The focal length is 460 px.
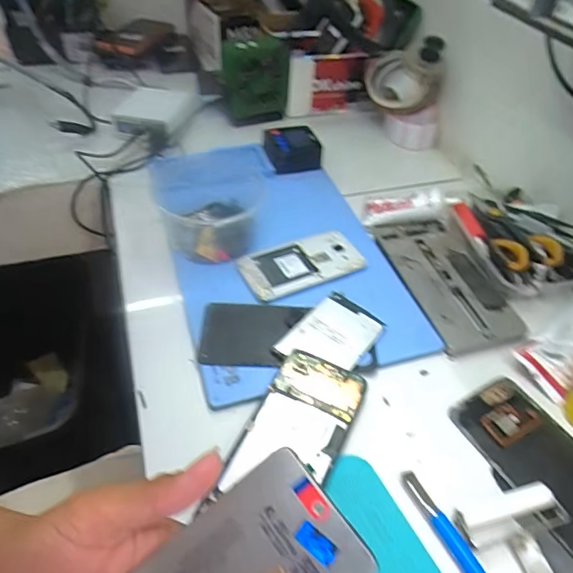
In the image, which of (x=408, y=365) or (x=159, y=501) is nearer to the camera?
(x=159, y=501)

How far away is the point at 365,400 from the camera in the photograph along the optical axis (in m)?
0.379

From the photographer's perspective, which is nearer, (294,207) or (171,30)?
(294,207)

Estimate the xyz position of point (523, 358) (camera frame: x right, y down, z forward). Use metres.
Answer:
(0.213, 0.065, 0.408)

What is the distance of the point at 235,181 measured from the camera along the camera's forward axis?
22.78 inches

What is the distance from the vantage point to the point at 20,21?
0.670 metres

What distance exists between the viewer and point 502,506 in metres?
0.322

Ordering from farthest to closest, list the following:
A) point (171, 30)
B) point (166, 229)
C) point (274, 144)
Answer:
point (171, 30) > point (274, 144) > point (166, 229)

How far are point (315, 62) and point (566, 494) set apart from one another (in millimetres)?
601

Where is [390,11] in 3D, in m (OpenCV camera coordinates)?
(0.146, -0.385, 0.657)

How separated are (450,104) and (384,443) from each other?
52.0cm

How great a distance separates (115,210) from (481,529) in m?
0.471

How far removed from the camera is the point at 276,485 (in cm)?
21.8

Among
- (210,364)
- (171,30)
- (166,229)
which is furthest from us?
(171,30)

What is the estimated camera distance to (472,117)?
2.223 ft

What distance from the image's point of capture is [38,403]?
0.972 meters

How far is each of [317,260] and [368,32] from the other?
367mm

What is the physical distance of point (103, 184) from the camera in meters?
0.561

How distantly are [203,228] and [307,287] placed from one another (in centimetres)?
12.8

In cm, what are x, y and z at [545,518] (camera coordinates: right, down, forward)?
(18.1, 16.2, 31.3)

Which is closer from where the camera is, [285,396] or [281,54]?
[285,396]

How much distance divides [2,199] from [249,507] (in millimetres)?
509

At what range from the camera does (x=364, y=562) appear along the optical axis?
0.657ft
